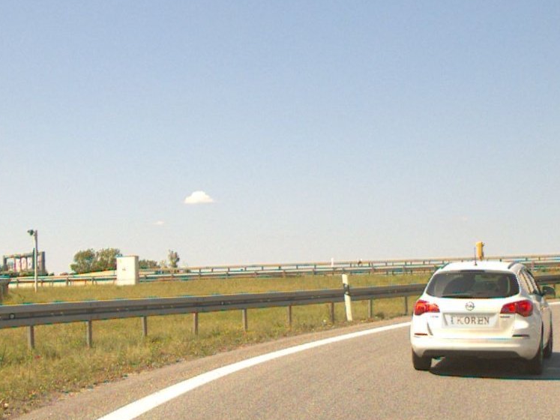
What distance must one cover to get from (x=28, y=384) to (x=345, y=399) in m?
3.73

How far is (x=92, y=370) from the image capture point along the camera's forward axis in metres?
15.7

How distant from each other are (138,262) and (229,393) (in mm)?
60751

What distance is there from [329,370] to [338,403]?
352cm

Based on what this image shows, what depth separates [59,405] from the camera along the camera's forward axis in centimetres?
1254

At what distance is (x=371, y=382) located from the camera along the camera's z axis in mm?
15588

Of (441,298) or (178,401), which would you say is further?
(441,298)

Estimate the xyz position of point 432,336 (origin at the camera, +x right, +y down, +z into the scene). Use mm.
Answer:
(1978, 1573, 15820)

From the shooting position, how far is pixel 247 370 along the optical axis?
55.3ft

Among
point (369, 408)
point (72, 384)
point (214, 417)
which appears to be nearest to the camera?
point (214, 417)

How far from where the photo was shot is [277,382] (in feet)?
49.9

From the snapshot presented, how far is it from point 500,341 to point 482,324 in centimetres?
33

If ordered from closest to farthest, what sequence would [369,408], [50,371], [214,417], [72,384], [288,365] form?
1. [214,417]
2. [369,408]
3. [72,384]
4. [50,371]
5. [288,365]

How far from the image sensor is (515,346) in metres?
15.5

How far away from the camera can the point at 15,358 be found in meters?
16.7

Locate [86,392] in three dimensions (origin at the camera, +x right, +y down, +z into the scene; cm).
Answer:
(-224, 201, 1387)

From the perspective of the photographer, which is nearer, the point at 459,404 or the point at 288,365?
the point at 459,404

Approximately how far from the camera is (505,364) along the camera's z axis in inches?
631

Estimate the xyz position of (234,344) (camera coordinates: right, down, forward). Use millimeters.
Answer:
(-812, 2251, 21191)

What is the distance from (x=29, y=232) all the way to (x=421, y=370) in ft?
115

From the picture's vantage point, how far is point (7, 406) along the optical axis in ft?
40.4

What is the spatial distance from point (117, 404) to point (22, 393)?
1.07 m
